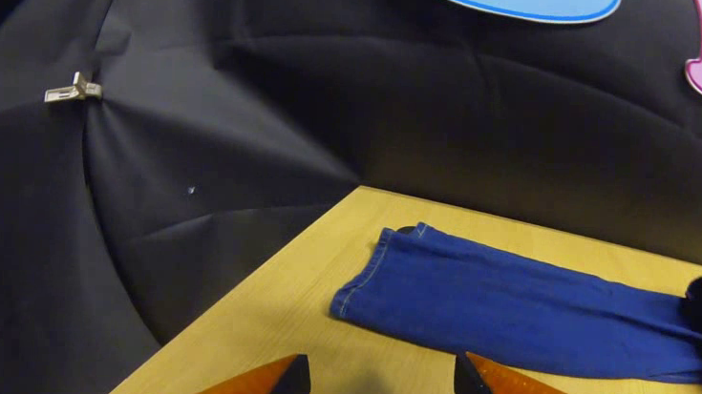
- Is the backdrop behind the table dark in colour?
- Yes, it is black.
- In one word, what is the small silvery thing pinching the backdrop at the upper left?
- Clip
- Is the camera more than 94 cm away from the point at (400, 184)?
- no
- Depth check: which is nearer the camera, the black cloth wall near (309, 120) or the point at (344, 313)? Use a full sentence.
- Of the point at (344, 313) and the black cloth wall near (309, 120), the one nearer the lens is the point at (344, 313).
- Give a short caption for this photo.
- Blue garment on a wooden table
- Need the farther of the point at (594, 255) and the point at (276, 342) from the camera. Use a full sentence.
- Between the point at (594, 255) and the point at (276, 342), the greater distance from the camera belongs to the point at (594, 255).
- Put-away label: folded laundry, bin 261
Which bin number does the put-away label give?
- The label gives bin 261.
